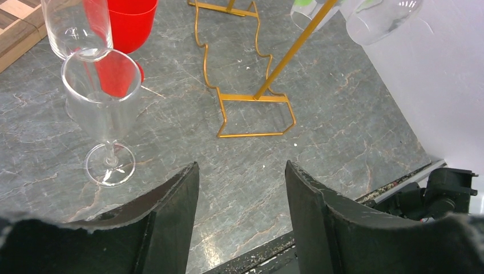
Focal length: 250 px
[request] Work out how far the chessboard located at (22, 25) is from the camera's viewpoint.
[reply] ~36.1 centimetres
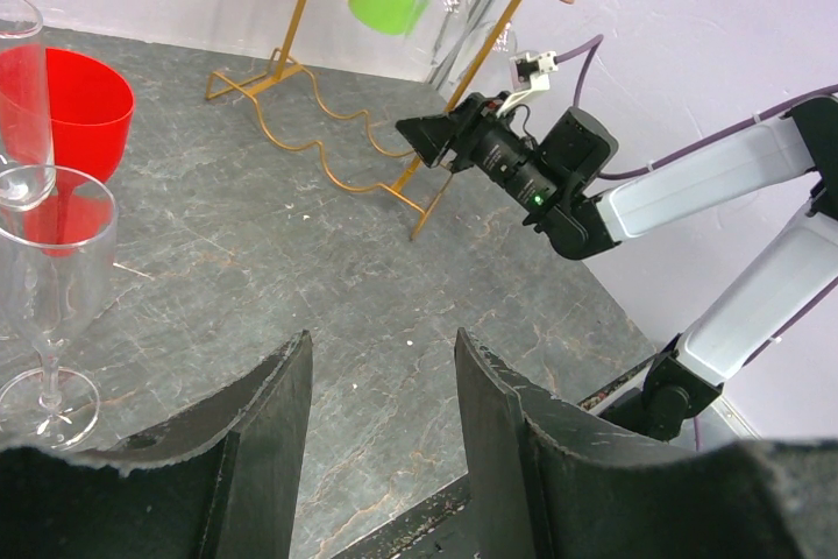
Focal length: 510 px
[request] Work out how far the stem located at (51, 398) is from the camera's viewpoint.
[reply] ~36.5 centimetres
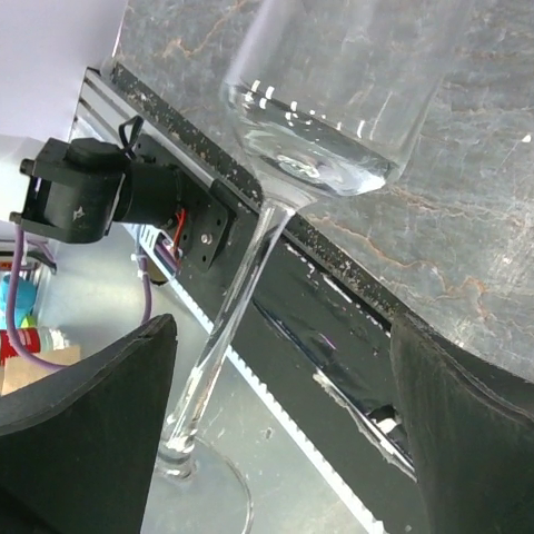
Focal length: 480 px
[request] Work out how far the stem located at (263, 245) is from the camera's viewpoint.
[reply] ~15.8 centimetres
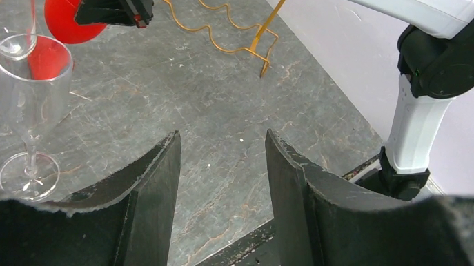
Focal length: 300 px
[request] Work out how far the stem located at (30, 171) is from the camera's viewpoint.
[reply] ~37.2 centimetres
